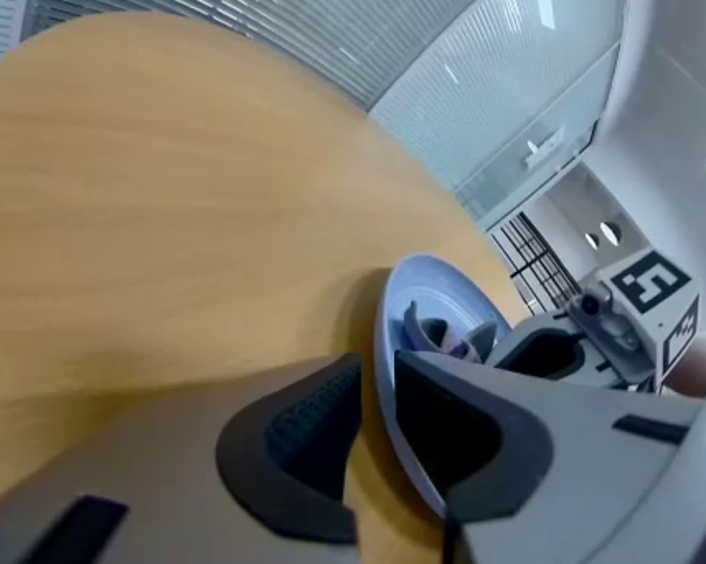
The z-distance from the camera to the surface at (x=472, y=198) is 1.918 metres.
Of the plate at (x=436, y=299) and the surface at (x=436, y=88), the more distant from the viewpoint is the surface at (x=436, y=88).
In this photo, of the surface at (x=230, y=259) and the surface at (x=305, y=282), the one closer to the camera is the surface at (x=230, y=259).
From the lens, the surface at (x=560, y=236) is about 4.040 metres away.
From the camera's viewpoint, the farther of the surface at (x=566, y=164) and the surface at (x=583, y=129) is the surface at (x=566, y=164).
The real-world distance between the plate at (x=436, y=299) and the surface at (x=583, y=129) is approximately 2.932 metres.
